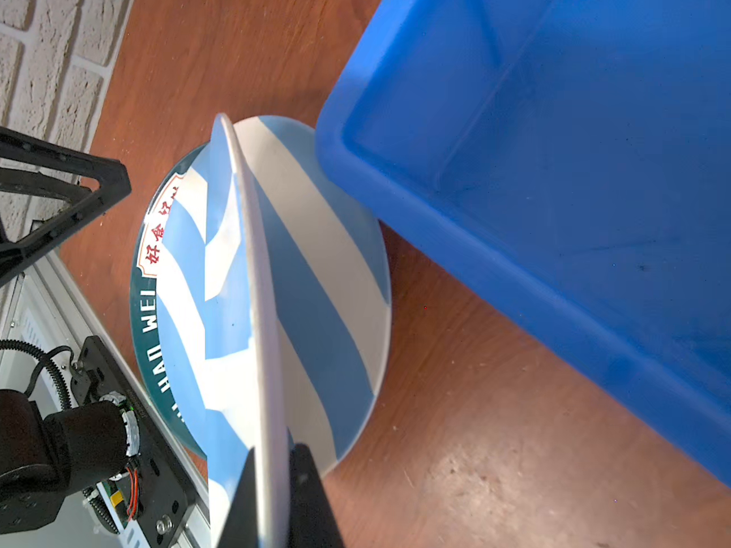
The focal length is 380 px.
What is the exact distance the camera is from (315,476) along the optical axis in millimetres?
81

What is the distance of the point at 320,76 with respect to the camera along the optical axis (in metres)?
0.246

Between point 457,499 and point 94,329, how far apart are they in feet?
1.198

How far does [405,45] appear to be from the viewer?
0.424ft

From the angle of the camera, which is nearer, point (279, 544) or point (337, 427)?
point (279, 544)

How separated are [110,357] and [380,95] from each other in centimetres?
35.4

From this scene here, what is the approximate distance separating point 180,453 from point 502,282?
0.993 ft

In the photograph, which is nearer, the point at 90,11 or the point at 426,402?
the point at 426,402

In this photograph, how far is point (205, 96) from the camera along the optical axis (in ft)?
0.958

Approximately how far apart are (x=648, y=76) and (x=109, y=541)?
0.506 m

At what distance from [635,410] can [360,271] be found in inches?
3.95

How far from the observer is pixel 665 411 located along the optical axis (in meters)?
0.099

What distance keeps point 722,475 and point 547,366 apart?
10.0 centimetres

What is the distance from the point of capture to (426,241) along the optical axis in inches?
4.68

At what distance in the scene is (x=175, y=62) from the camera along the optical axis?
12.20 inches

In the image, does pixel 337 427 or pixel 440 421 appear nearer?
pixel 337 427

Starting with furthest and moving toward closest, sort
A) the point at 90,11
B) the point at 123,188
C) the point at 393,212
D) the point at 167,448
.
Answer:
the point at 90,11
the point at 167,448
the point at 123,188
the point at 393,212

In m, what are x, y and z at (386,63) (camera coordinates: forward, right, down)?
(0.127, 0.006, -0.066)

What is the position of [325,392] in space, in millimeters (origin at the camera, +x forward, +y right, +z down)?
(178, -20, 50)

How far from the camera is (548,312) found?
10.7 cm

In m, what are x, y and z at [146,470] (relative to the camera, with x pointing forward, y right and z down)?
(0.305, -0.189, 0.160)

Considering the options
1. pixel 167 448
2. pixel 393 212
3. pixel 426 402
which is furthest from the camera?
pixel 167 448

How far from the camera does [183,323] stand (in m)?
0.254
